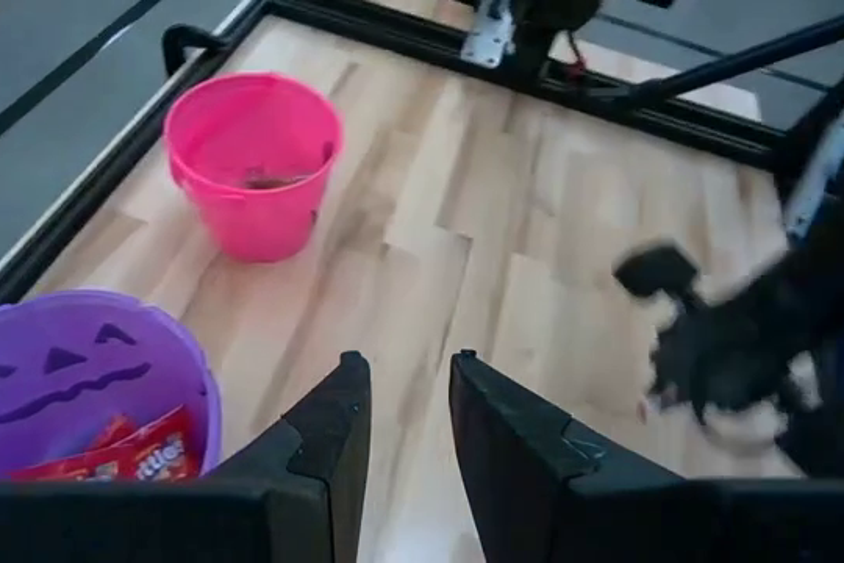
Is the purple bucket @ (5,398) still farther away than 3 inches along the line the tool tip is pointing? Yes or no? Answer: Yes.
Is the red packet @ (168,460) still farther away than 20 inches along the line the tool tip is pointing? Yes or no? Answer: No.
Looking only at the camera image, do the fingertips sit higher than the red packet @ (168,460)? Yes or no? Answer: Yes.
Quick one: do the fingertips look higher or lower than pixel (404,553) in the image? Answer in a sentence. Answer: The fingertips are higher in the image.
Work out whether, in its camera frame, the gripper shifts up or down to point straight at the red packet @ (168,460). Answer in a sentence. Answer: The gripper should go down.
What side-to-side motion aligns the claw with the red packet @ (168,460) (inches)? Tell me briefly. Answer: Close to 5.8 inches left.
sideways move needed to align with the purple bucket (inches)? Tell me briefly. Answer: Maybe 9.5 inches left.
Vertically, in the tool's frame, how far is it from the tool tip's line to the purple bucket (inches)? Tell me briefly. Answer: 4.8 inches down.
